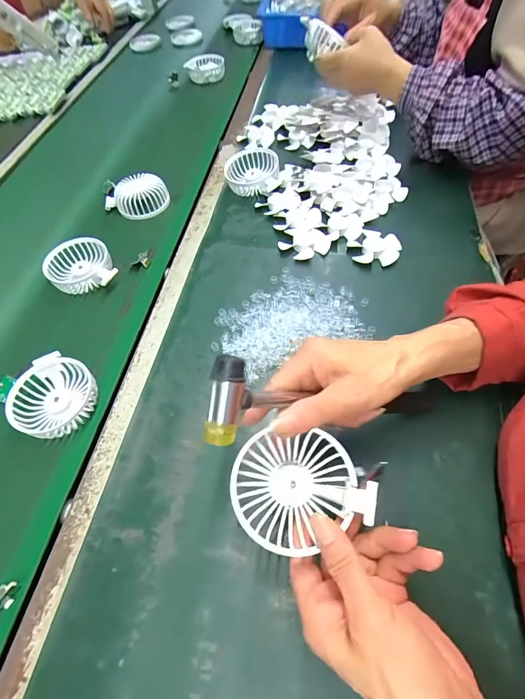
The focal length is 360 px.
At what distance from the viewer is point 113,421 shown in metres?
0.388

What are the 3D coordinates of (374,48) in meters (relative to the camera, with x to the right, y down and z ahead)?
(0.169, -0.453, 0.537)

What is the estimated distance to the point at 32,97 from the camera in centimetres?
82.0

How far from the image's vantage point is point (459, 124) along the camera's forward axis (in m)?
0.519

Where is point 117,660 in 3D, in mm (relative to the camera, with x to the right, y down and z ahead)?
(-112, 240, 276)

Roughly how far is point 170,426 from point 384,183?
0.492 metres

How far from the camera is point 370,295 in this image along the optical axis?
1.523 ft

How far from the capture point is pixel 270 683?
263 millimetres

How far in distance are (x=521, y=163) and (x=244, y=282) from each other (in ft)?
1.651

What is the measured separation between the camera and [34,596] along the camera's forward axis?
1.007 ft

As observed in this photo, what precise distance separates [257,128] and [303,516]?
2.281 feet

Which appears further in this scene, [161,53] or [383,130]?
[161,53]

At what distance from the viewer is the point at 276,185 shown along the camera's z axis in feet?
1.855

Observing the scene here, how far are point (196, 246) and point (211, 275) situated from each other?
71 mm

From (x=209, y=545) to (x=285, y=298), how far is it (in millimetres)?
286

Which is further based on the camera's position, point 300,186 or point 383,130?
point 383,130

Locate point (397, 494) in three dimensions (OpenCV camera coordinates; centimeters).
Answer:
(12.7, 13.6, 33.6)

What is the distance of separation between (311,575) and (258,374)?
202 mm

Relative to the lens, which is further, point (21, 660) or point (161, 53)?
point (161, 53)

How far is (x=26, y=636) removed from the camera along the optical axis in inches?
11.47

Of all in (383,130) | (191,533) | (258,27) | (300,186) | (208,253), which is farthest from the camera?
(258,27)

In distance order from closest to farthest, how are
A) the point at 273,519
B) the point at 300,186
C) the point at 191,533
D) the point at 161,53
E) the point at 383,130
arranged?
1. the point at 273,519
2. the point at 191,533
3. the point at 300,186
4. the point at 383,130
5. the point at 161,53

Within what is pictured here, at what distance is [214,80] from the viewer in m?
0.870
